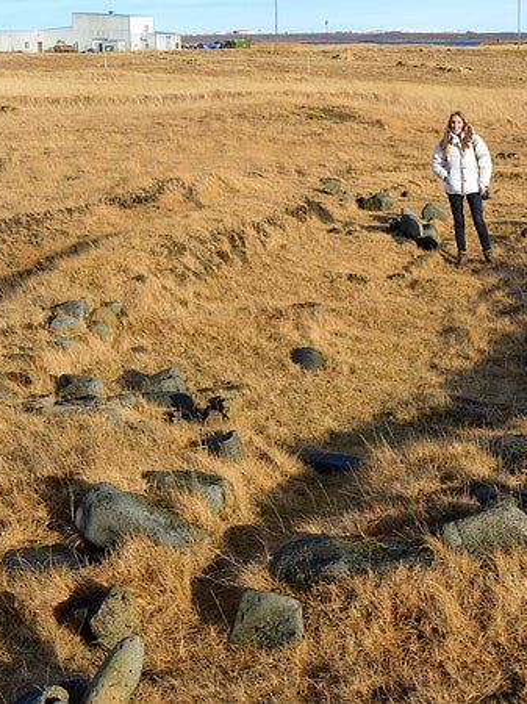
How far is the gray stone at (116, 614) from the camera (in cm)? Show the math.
Edge pixels: (112, 586), (112, 647)
Real size ≈ 33.2 cm
Size in the image = 647 - 586 = 61 px
Focal length ≈ 950 px
Distance = focal length · real size / size in the image = 950 · 33.2 / 61 = 517.0 cm
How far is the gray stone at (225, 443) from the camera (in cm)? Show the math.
Edge pixels: (202, 444), (243, 444)
Real size ≈ 33.4 cm
Size in the image = 243 - 202 = 41 px
Distance = focal length · real size / size in the image = 950 · 33.4 / 41 = 773.9 cm
